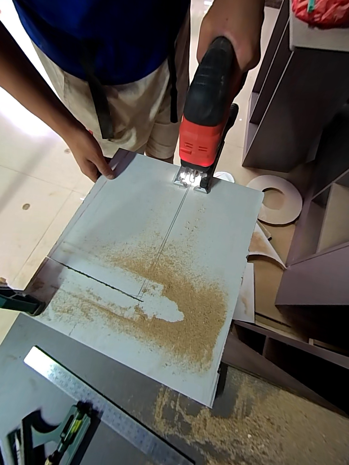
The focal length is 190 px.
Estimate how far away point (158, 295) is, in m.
0.359
